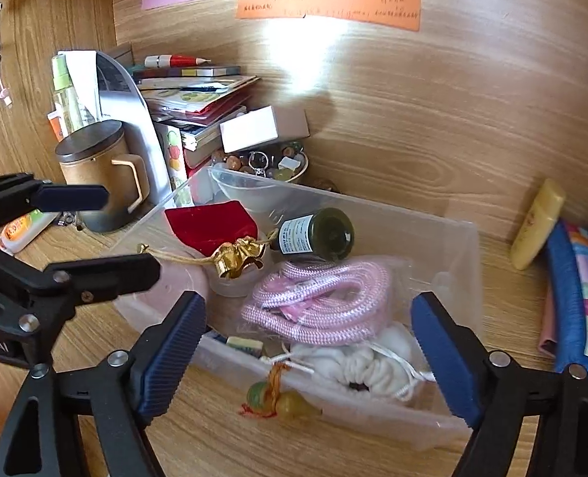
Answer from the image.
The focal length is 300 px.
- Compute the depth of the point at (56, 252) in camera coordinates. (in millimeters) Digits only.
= 302
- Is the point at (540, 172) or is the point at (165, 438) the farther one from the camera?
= point at (540, 172)
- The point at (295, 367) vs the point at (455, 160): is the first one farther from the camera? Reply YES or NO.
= NO
